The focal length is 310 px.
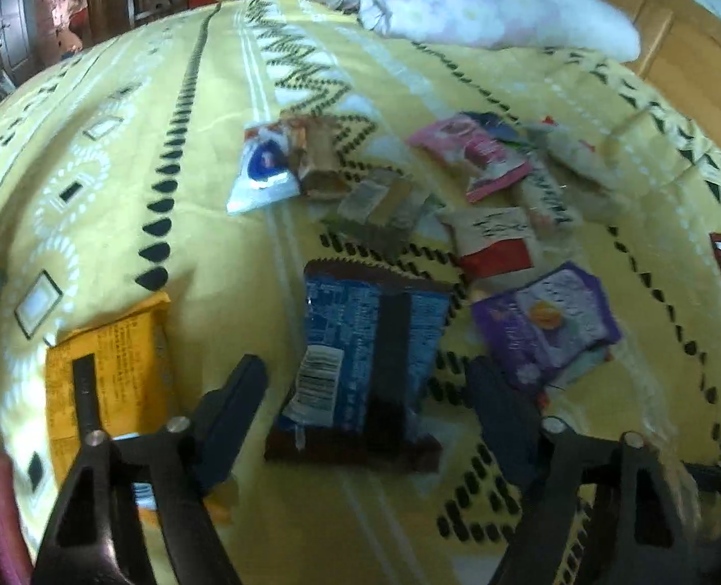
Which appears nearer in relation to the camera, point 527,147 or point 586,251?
point 586,251

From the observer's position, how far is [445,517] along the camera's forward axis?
92 mm

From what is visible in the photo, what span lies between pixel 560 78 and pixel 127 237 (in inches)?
23.73

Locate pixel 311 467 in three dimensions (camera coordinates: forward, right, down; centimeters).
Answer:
(9.9, -1.8, 6.3)

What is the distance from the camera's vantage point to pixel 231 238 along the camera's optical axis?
15.1 cm

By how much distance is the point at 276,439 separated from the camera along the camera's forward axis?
101 mm

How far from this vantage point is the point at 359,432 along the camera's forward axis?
9.9cm

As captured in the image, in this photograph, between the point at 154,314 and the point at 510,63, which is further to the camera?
the point at 510,63

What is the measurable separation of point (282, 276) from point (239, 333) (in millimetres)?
34

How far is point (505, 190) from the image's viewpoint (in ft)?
0.599

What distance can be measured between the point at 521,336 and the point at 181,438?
128 mm

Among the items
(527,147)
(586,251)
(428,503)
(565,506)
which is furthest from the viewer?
(527,147)

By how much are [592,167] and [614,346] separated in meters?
0.142

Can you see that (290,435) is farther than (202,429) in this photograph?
Yes

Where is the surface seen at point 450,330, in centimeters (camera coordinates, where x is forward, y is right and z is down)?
(13.4, 4.0, 1.7)

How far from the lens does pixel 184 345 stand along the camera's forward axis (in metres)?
0.117

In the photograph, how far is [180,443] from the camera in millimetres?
62

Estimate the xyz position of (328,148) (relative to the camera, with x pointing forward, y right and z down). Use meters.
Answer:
(0.182, -0.020, -0.091)

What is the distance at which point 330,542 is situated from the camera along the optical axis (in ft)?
0.277

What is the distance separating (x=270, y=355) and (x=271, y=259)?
49 millimetres

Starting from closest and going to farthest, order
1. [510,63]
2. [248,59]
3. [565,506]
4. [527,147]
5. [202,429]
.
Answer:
[565,506], [202,429], [527,147], [248,59], [510,63]

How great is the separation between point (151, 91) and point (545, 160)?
1.293 feet

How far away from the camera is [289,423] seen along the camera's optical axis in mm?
101
